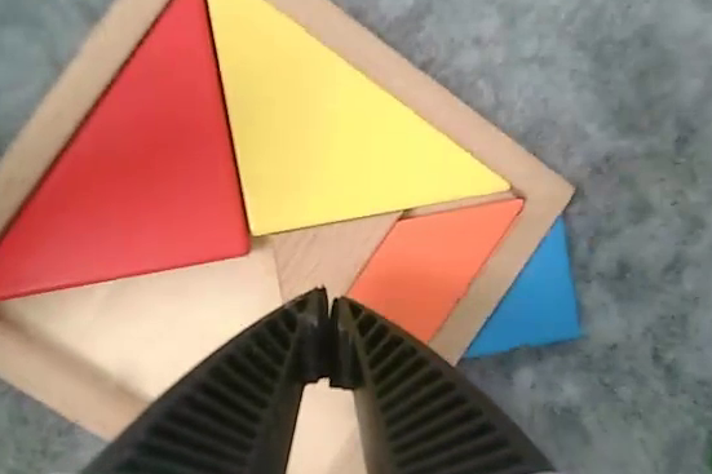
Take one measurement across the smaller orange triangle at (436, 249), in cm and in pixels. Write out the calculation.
Actual size ~ 2.5 cm
Endpoints: (397, 222), (476, 276)
Size in pixels = sqrt((476 - 397)**2 + (276 - 222)**2) = 96 px
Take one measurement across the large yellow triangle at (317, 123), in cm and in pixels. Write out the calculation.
Actual size ~ 4.6 cm
Endpoints: (247, 217), (358, 69)
Size in pixels = sqrt((358 - 247)**2 + (217 - 69)**2) = 185 px
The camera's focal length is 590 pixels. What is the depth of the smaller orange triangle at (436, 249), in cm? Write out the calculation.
Depth = focal length * actual size / size in pixels = 590 * 2.5 / 96 = 15.4 cm
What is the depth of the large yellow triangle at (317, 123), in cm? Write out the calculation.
Depth = focal length * actual size / size in pixels = 590 * 4.6 / 185 = 14.7 cm
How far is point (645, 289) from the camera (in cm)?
16.9
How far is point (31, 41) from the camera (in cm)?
14.9
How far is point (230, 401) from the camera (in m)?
0.092
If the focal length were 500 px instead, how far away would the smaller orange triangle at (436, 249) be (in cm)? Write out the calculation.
Depth = focal length * actual size / size in pixels = 500 * 2.5 / 96 = 13.0 cm
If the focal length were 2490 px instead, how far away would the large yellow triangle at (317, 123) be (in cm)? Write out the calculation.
Depth = focal length * actual size / size in pixels = 2490 * 4.6 / 185 = 61.9 cm
